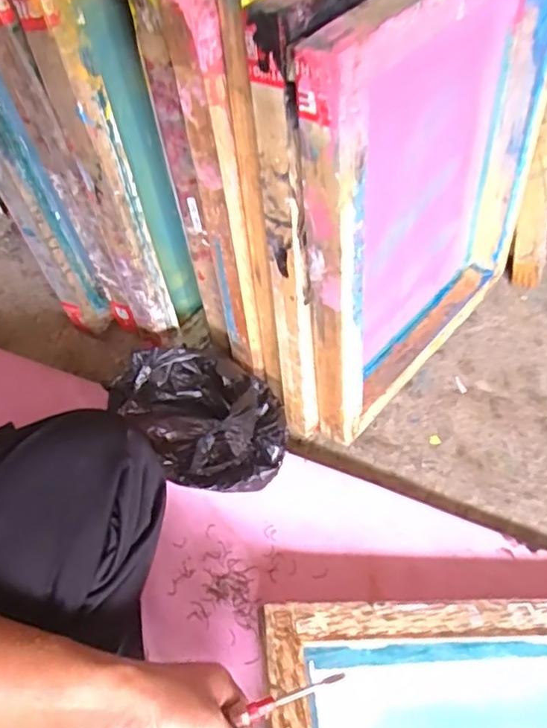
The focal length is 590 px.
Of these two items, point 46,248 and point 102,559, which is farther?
point 46,248

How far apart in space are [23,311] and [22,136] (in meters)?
0.255

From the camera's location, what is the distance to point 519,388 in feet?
2.698

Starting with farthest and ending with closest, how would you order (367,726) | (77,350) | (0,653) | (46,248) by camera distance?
1. (77,350)
2. (46,248)
3. (367,726)
4. (0,653)

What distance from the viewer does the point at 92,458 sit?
482mm

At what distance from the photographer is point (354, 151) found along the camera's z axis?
1.417 ft

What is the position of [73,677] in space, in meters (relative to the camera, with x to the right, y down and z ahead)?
(-0.140, 0.219, 0.411)

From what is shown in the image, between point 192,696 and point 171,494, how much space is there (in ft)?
0.745

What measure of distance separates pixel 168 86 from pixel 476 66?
0.303 m

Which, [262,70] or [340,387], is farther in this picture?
[340,387]

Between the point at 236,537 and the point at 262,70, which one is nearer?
the point at 262,70

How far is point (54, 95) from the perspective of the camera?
0.478 metres

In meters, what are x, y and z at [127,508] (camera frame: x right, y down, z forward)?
(-0.123, 0.121, 0.492)

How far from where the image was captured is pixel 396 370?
0.755m

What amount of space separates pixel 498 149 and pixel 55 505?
62.2 centimetres

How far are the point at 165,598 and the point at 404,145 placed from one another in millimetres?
507

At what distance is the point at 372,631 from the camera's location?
57.9 cm

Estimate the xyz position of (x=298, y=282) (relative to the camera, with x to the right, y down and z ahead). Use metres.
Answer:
(0.022, -0.077, 0.555)

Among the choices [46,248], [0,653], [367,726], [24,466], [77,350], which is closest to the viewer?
[0,653]

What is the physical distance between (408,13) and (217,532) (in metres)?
0.508

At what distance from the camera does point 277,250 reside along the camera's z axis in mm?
540

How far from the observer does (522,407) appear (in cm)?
80.8

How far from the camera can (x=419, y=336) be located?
778 millimetres
